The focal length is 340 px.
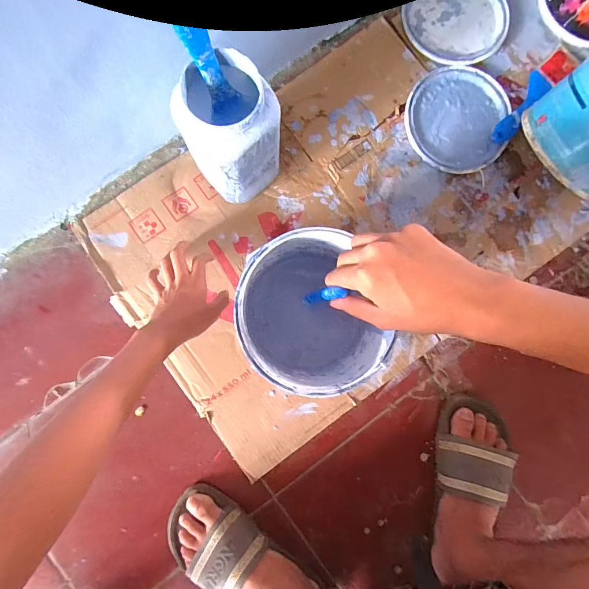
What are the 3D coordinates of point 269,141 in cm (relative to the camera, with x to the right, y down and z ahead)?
(-2.9, -18.3, 40.9)

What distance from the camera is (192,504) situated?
0.507m

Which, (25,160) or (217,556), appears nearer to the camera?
(25,160)

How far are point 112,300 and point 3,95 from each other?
0.932 feet

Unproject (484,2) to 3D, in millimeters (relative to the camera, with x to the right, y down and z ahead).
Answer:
(327, -501, 587)

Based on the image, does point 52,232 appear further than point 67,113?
Yes

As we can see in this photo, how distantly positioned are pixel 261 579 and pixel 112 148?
622 millimetres

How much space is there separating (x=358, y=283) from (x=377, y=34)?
54.0 centimetres

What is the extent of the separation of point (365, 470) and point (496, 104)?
651 mm

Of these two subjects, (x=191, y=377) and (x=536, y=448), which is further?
(x=536, y=448)

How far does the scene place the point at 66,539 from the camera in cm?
51.5

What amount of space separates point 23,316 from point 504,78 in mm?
889

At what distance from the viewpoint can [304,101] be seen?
1.869ft

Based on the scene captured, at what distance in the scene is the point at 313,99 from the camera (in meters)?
0.571

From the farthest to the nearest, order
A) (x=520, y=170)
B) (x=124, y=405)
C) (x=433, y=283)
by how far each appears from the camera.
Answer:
(x=520, y=170), (x=124, y=405), (x=433, y=283)

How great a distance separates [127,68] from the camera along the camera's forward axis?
38.0 centimetres

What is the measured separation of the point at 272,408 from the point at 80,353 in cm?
31.1

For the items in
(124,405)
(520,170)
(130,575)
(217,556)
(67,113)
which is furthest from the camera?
(520,170)

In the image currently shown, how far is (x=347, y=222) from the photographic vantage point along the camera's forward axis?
0.561 meters

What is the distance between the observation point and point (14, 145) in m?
0.374

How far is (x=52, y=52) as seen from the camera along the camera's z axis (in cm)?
31.7

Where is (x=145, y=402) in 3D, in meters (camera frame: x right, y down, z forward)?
(-0.232, 0.169, 0.534)

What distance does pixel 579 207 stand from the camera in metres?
0.594
